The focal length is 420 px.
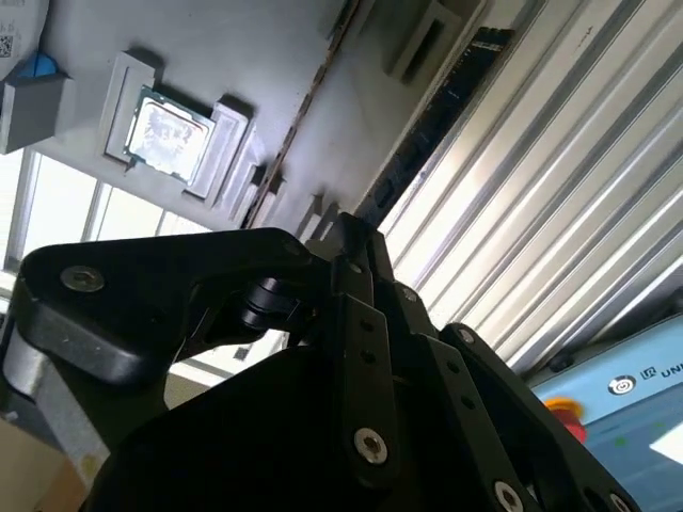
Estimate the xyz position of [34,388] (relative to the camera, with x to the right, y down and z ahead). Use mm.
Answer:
(-51, 22, 69)

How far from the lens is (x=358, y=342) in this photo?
83mm

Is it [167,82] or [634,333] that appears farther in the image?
[634,333]

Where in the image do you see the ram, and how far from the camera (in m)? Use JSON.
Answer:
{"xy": [427, 127], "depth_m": 0.141}

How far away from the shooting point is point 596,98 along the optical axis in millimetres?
221

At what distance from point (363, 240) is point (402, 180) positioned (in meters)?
0.026

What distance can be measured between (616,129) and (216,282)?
0.778 feet

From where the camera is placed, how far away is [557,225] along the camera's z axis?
257 mm

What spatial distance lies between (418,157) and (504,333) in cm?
20.2

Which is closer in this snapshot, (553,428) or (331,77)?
(553,428)

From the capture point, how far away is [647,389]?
0.280 m

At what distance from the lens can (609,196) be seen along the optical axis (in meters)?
0.249

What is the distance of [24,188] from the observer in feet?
0.792

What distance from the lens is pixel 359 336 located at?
3.37 inches

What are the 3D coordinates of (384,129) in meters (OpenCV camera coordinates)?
(0.023, -0.065, 0.219)

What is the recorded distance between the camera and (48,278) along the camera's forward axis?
6.8 cm

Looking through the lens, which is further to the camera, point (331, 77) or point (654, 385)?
point (654, 385)

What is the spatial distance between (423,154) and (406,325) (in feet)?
0.212
